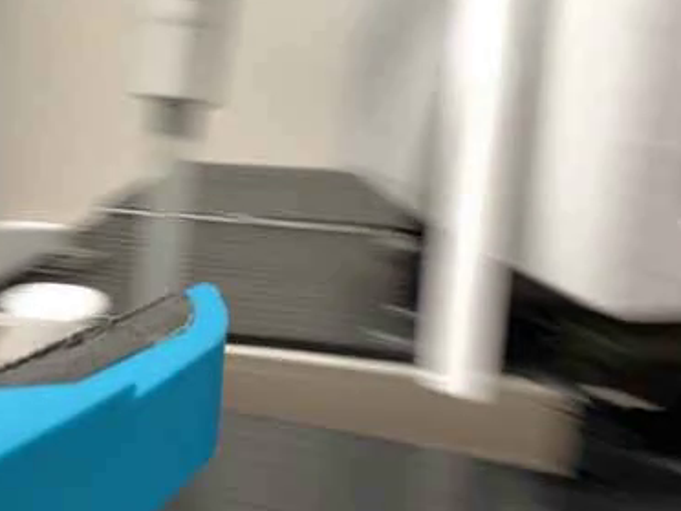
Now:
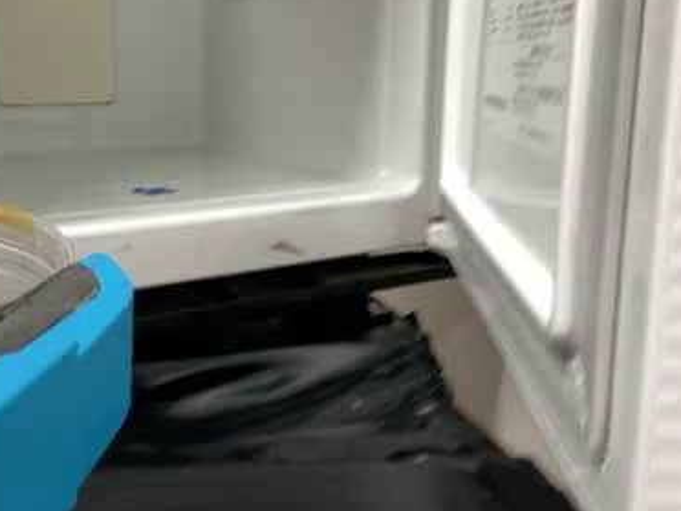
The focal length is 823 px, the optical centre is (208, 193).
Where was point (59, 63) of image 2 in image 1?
hidden
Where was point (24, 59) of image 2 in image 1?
hidden
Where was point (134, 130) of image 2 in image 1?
hidden
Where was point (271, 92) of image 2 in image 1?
out of view
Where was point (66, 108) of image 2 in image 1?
hidden
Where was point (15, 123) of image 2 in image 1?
hidden
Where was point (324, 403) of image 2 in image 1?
out of view
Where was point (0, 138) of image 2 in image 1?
hidden
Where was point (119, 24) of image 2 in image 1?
out of view
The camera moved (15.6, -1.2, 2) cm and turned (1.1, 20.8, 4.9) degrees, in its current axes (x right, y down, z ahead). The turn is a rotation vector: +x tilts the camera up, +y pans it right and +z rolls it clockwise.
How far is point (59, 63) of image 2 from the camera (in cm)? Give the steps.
Same point in image 1: hidden, so can't triangulate
Depth ≈ 67.4 cm
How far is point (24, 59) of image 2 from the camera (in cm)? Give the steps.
Same point in image 1: hidden, so can't triangulate
Depth ≈ 65.9 cm
